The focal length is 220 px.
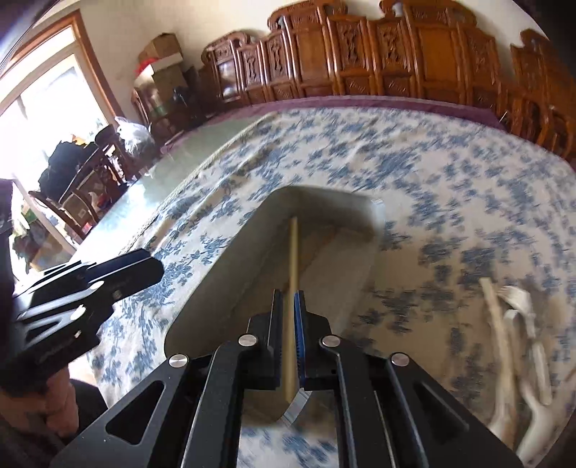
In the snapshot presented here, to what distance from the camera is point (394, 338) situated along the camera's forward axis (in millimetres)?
154

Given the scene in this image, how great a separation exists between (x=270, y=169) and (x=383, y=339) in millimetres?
320

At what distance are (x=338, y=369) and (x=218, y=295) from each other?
154mm

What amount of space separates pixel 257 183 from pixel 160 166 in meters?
0.523

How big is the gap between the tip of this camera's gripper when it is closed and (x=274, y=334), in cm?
4.4

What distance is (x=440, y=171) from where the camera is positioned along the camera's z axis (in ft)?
0.857

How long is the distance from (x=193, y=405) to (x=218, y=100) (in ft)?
6.342

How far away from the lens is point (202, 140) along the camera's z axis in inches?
26.72

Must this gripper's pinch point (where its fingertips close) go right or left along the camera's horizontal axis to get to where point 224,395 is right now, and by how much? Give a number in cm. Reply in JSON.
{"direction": "left", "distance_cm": 1.9}

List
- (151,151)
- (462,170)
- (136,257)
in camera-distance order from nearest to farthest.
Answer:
(136,257), (462,170), (151,151)

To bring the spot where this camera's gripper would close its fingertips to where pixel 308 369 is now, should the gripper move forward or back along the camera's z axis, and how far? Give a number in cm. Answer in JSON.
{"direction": "back", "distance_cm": 6.0}

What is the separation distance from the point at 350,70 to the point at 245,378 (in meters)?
1.311

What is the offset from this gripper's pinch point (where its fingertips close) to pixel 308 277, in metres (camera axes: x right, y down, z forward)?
(0.020, -0.003, 0.087)

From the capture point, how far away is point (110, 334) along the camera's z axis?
23.3 centimetres

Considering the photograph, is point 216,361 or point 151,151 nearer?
point 216,361

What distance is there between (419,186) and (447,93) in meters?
0.975

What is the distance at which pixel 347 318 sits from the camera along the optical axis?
0.178 m

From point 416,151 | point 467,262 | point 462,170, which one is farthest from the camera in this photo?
point 416,151

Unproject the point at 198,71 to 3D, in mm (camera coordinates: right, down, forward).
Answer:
(-744, -1457, 1349)

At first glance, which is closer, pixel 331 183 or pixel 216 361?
pixel 216 361

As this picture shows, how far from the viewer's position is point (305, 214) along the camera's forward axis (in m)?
0.252

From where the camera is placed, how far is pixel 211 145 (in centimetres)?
59.1

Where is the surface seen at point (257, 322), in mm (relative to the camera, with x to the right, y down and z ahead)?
(-13, 35, 94)

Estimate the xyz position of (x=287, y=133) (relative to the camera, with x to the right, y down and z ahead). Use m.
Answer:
(0.002, -0.259, 0.478)

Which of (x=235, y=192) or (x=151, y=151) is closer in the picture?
(x=235, y=192)

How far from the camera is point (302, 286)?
0.694 ft

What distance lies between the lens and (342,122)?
44.6 cm
